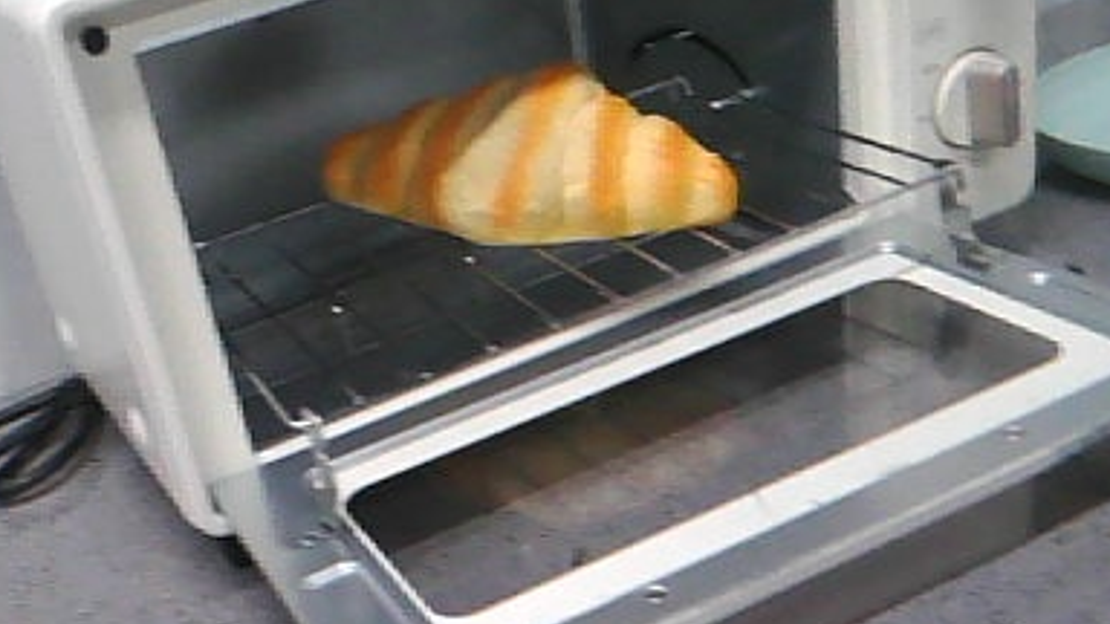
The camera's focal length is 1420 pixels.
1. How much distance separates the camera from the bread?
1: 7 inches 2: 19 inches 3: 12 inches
2
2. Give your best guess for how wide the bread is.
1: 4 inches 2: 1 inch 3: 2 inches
3
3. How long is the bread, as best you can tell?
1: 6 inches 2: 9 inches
1
